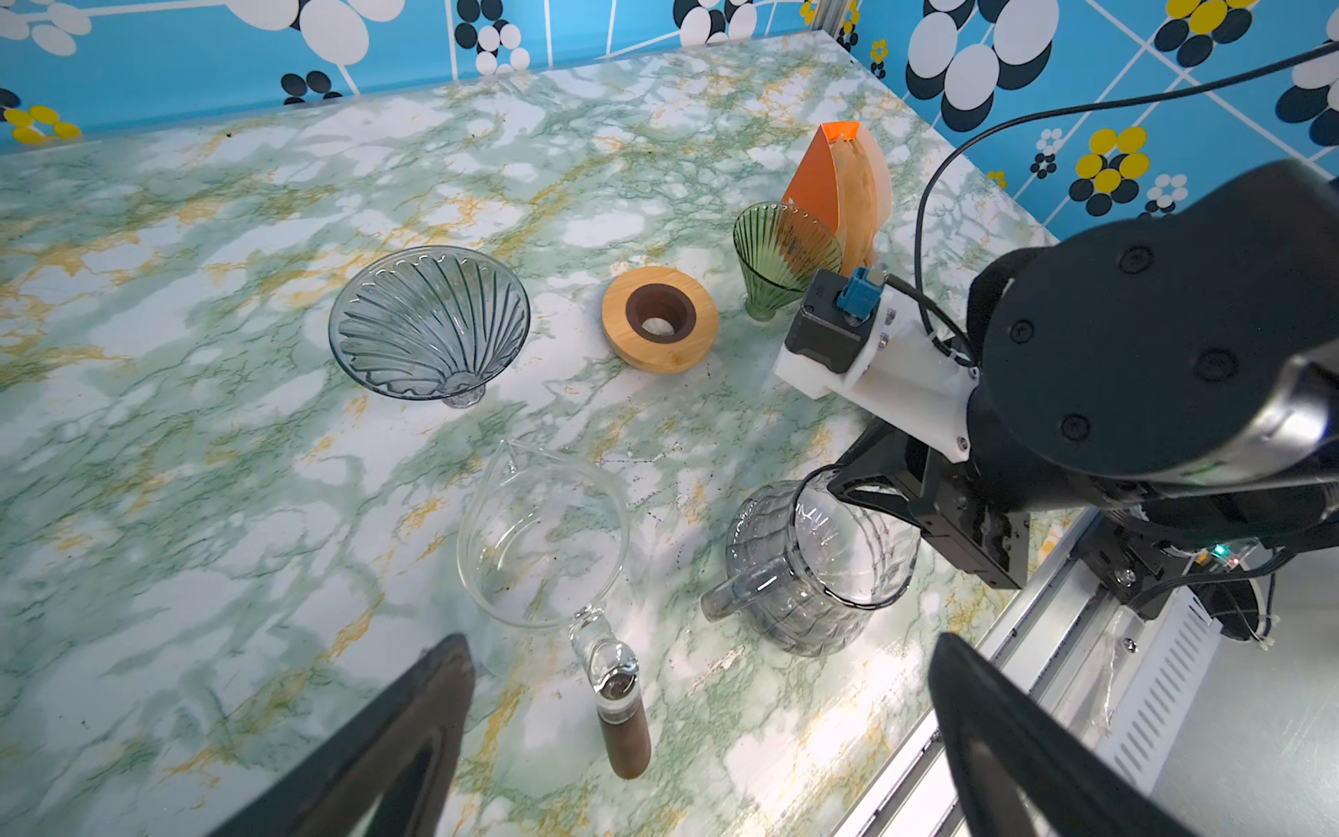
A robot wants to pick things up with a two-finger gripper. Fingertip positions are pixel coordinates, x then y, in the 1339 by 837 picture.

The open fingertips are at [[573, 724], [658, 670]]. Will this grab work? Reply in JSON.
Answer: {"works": true}

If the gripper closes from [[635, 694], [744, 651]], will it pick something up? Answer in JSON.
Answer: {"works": false, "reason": "finger_hits_object"}

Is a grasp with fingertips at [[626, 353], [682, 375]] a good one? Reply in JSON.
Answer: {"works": false, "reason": "too_narrow"}

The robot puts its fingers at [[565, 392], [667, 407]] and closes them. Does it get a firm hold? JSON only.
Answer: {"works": false, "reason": "misses"}

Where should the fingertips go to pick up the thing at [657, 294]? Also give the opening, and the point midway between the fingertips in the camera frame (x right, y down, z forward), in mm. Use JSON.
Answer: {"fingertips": [[593, 314], [656, 326]], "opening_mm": 56, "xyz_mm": [-64, -56, 412]}

